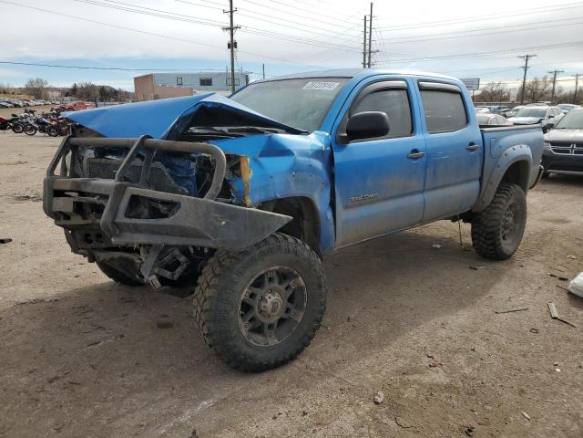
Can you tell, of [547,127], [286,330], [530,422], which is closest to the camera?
[530,422]

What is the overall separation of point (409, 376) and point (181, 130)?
6.91 feet

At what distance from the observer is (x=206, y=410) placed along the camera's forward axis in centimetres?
265

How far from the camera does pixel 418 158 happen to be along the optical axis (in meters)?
4.04

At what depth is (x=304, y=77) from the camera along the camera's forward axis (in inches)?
165

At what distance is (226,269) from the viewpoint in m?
2.77

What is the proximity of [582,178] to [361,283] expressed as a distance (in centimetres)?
984

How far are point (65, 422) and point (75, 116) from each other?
2004 millimetres

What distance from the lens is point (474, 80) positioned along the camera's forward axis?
214ft

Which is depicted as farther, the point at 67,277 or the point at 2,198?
the point at 2,198

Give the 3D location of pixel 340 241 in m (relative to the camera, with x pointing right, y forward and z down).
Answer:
(0.37, 3.56, 0.17)

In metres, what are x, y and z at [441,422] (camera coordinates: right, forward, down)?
(0.82, 2.58, 1.10)

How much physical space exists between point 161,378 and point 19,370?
93cm

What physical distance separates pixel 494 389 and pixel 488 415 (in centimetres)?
29

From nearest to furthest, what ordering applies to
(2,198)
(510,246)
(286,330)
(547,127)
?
(286,330) < (510,246) < (2,198) < (547,127)

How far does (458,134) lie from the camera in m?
4.54

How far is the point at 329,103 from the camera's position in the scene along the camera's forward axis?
361 cm

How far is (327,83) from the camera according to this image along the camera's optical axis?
3869 millimetres

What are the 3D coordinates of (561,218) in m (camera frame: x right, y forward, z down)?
(4.20, 7.38, -0.01)

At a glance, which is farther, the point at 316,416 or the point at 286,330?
the point at 286,330

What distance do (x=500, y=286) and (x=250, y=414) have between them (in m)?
2.96

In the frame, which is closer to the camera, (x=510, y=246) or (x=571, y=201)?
(x=510, y=246)

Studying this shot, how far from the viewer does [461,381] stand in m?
2.95
